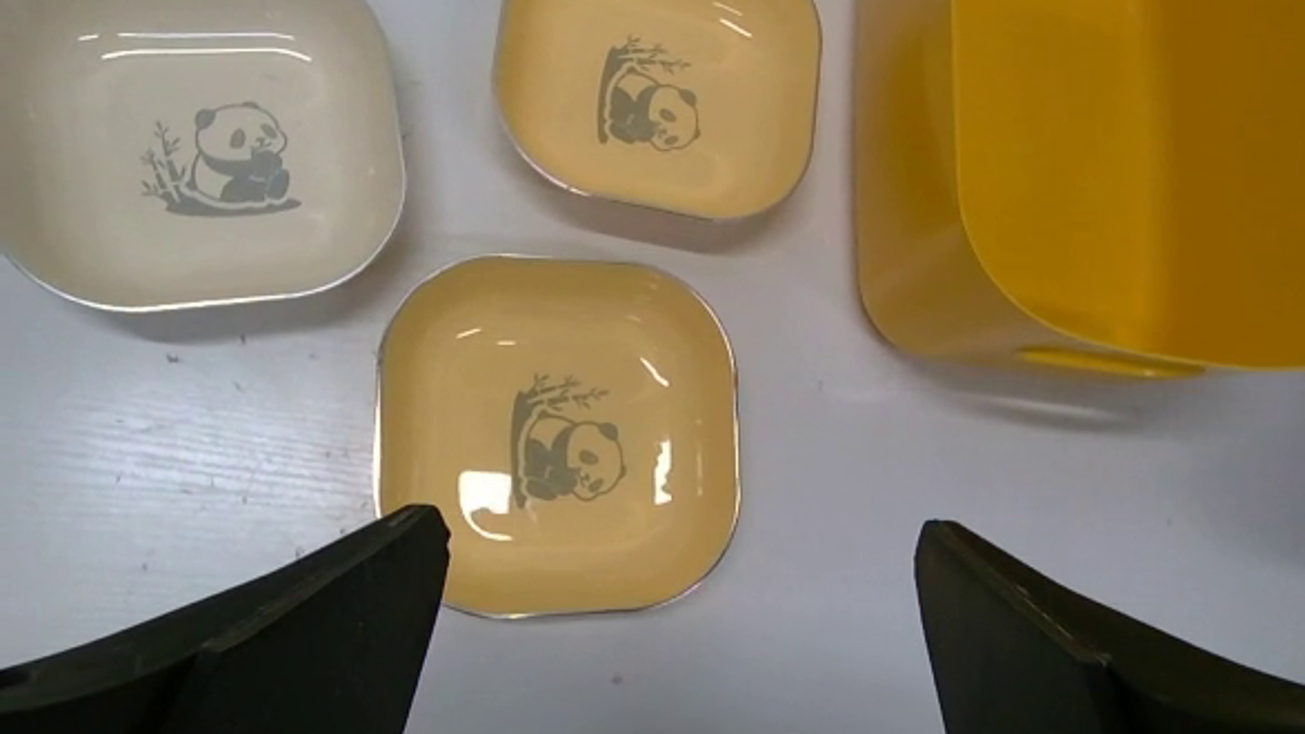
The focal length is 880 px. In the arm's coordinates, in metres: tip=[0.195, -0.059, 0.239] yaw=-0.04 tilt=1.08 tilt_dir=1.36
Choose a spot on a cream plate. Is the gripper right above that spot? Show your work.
Cream plate: pixel (561, 392)
Where the gripper would land: (535, 560)
Gap right in the picture: about 0.007 m
Gap up in the picture: about 0.072 m
Picture right, in the arm's axes = (cos(yaw), sin(yaw)) = (cos(-0.04), sin(-0.04)) = (0.999, -0.040)
Picture up, in the arm's axes = (-sin(yaw), cos(yaw)) = (0.040, 0.999)
Move = gap right * picture right + gap up * picture up = 0.007 * (0.999, -0.040) + 0.072 * (0.040, 0.999) = (0.010, 0.072) m
Target = tip + move = (0.195, -0.059) + (0.010, 0.072) = (0.205, 0.013) m
Length of the move = sqrt(0.010^2 + 0.072^2) = 0.073 m
Lined up (within 0.02 m)? 0.073 >= 0.02, so no
